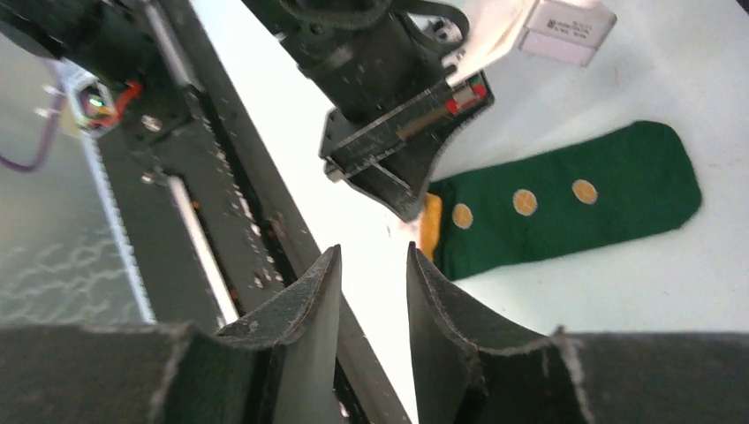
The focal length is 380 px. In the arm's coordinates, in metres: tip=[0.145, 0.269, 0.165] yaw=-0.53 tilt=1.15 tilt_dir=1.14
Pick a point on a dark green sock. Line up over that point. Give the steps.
Dark green sock: pixel (604, 192)
Going straight down, the gripper lands at: (417, 282)
Offset right in the image ≈ 0.138 m
Offset up in the image ≈ 0.062 m
Image right, in the arm's axes = (cos(yaw), sin(yaw)) = (cos(-0.53), sin(-0.53)) = (0.863, -0.506)
Image up, in the arm's axes = (-sin(yaw), cos(yaw)) = (0.506, 0.863)
Move = offset right × image right + offset up × image up = 0.138 × (0.863, -0.506) + 0.062 × (0.506, 0.863) = (0.150, -0.016) m
New position = tip + move = (0.145, 0.269) + (0.150, -0.016) = (0.295, 0.253) m
Distance to move = √(0.150² + (-0.016)²) = 0.151 m
Lined up before moving (within 0.02 m)? 0.151 ≥ 0.02, so no
